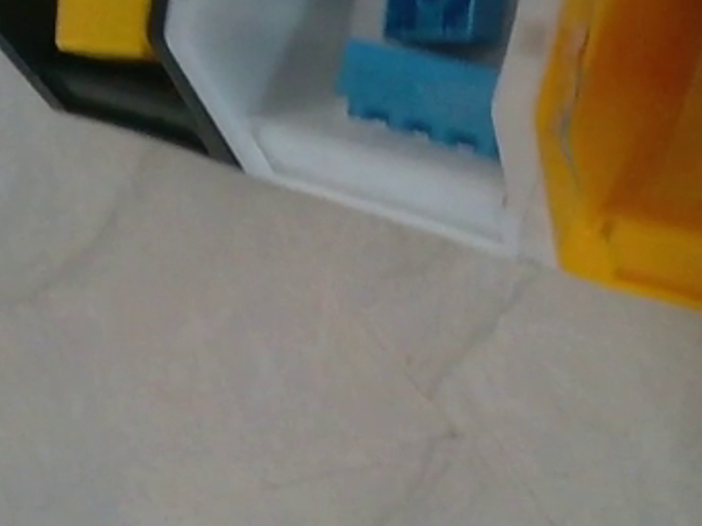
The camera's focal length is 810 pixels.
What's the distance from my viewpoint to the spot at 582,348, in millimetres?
261
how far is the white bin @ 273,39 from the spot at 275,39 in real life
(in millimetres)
1
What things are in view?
Black, white and yellow-orange bins, a yellow block, and blue toy bricks, on a pale surface with faint veins.
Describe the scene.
Three plastic bins, black, white and yellow-orange, stand in a row along the top of a slightly blurry picture. The black one holds something yellow and the white one holds blue toy bricks. The rest of the view is a bare, pale beige surface with faint vein-like lines.
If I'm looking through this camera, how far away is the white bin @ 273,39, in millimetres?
264
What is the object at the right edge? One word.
Bin
